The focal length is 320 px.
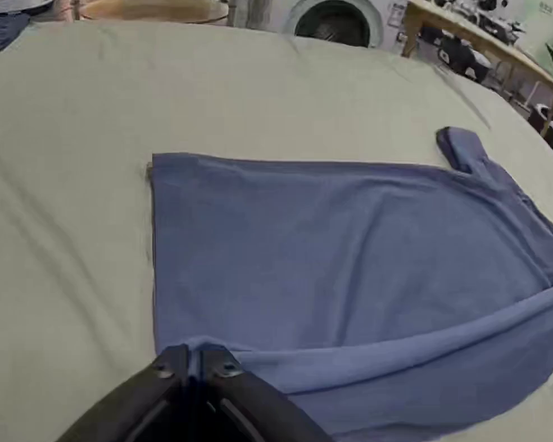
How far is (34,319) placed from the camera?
0.609ft

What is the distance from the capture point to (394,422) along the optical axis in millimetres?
219

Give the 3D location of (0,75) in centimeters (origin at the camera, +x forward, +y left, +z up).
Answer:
(37.2, 46.6, 26.3)

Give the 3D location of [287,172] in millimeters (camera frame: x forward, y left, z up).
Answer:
(359, -13, 54)

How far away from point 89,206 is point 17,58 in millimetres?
467

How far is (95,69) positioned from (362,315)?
1.764 ft

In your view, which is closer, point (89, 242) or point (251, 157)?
point (89, 242)

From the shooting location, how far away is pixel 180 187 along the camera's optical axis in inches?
11.90

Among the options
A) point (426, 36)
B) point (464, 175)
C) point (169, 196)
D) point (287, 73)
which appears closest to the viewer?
point (169, 196)

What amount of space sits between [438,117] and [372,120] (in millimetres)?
230

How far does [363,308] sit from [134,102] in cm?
38.5

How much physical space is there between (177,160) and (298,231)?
0.14m

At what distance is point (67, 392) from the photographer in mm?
165

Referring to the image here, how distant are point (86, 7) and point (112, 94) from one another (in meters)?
1.38

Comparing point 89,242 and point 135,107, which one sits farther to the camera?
point 135,107

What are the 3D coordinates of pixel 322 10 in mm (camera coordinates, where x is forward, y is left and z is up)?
(1137, -237, 842)

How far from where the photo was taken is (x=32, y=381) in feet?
0.52

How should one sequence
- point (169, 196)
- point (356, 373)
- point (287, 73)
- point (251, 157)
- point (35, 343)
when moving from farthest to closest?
point (287, 73) > point (251, 157) > point (169, 196) > point (356, 373) > point (35, 343)

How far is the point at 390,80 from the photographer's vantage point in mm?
723

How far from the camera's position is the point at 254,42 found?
68.8 cm

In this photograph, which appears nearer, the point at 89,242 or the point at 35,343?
the point at 35,343

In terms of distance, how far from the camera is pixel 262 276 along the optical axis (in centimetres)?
26.9

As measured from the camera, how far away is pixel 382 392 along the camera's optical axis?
232 millimetres
